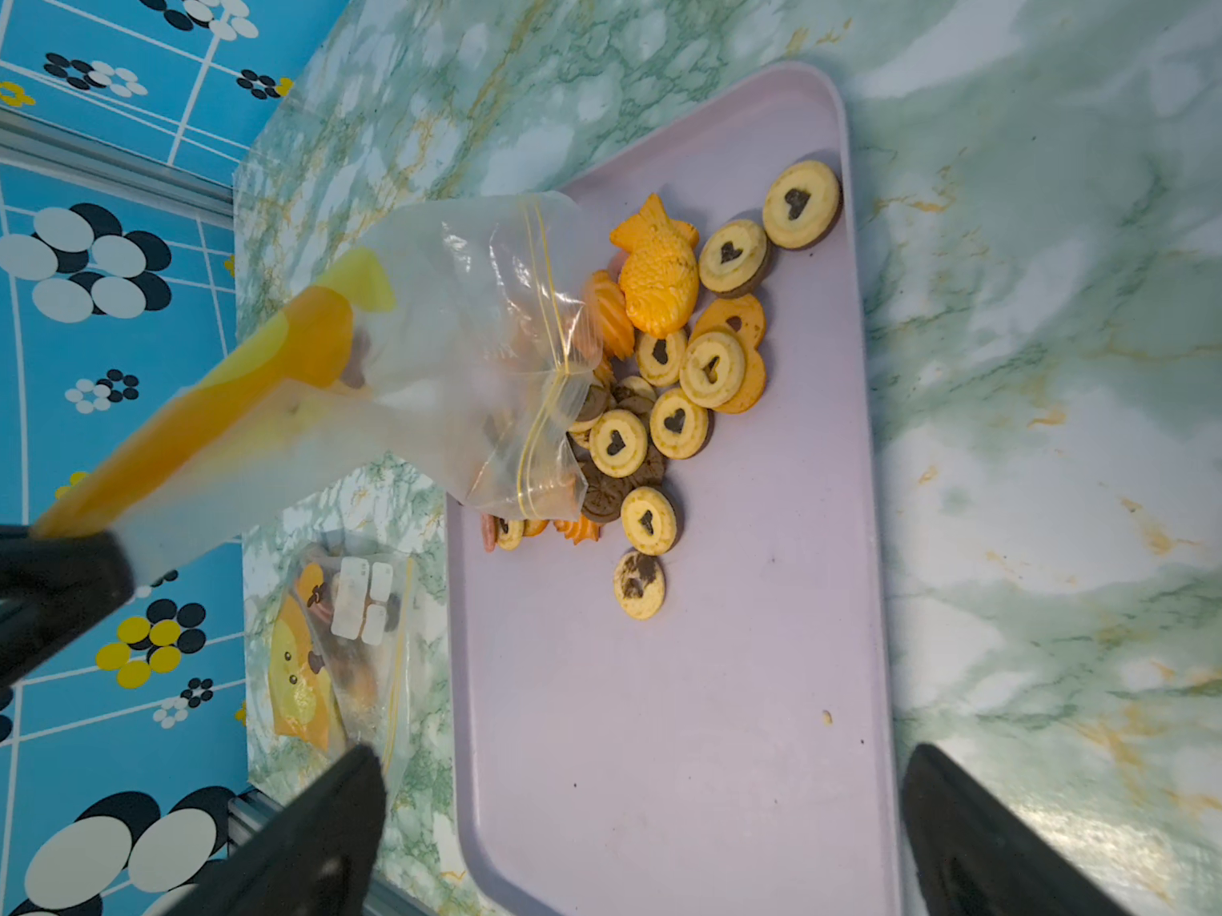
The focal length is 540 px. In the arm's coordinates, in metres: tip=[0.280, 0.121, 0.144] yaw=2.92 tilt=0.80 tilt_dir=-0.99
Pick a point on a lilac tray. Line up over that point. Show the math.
Lilac tray: at (675, 775)
Where the gripper would land: (844, 635)
Error right in the picture ≈ -0.076 m
Error up in the picture ≈ -0.071 m
Picture right, in the arm's axes = (cos(yaw), sin(yaw)) = (cos(2.92), sin(2.92)) = (-0.976, 0.220)
Picture up, in the arm's axes = (-sin(yaw), cos(yaw)) = (-0.220, -0.976)
Move = error right · picture right + error up · picture up = -0.076 · (-0.976, 0.220) + (-0.071) · (-0.220, -0.976) = (0.090, 0.053) m
New position = tip + move = (0.280, 0.121) + (0.090, 0.053) = (0.370, 0.174) m
Distance to move = √(0.090² + 0.053²) = 0.104 m
Lined up before the move (within 0.02 m)? 0.104 ≥ 0.02, so no
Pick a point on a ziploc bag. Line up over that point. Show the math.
Ziploc bag: at (387, 362)
Where the gripper would land: (844, 635)
Error right in the picture ≈ -0.124 m
Error up in the picture ≈ 0.093 m
Picture right, in the arm's axes = (cos(yaw), sin(yaw)) = (cos(2.92), sin(2.92)) = (-0.976, 0.220)
Picture up, in the arm's axes = (-sin(yaw), cos(yaw)) = (-0.220, -0.976)
Move = error right · picture right + error up · picture up = -0.124 · (-0.976, 0.220) + 0.093 · (-0.220, -0.976) = (0.101, -0.118) m
New position = tip + move = (0.280, 0.121) + (0.101, -0.118) = (0.381, 0.003) m
Distance to move = √(0.101² + (-0.118)²) = 0.155 m
Lined up before the move (within 0.02 m)? 0.155 ≥ 0.02, so no
